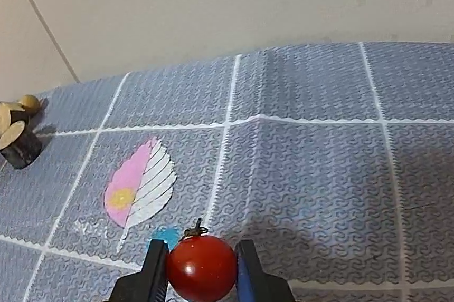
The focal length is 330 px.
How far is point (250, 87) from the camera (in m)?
0.235
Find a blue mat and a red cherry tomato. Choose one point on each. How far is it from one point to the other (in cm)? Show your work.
Blue mat: pixel (366, 164), depth ≈ 16.8 cm
Red cherry tomato: pixel (202, 269), depth ≈ 10.6 cm
Offset across the image ≈ 10.0 cm
Depth offset = 16.8 − 10.6 = 6.2 cm
Straight-line distance = √(offset across the image² + depth offset²) = √(10.0² + 6.2²) = 11.8 cm
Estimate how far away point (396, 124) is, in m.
0.179
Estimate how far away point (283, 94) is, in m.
0.221
